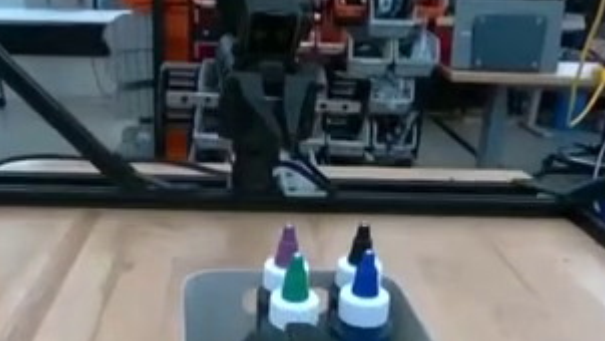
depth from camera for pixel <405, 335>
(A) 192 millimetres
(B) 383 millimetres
(B)

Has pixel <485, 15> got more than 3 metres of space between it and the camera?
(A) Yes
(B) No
(B)

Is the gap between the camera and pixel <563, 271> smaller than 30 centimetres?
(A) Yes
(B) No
(B)

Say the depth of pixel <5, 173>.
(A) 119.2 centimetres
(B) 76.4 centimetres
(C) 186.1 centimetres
(B)

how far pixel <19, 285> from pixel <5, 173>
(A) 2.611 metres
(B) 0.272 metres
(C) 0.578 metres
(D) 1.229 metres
(B)

